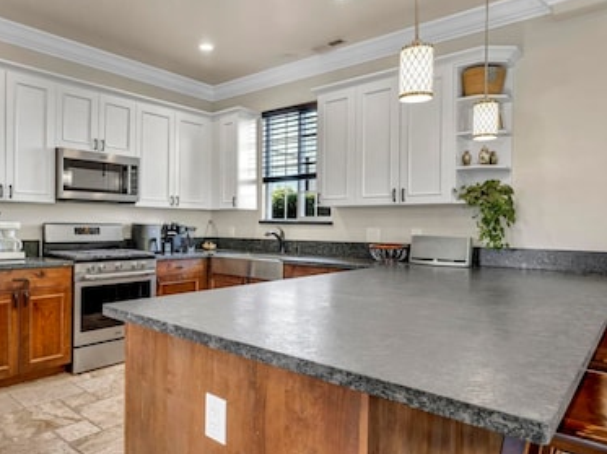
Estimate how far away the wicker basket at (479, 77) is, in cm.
316.4
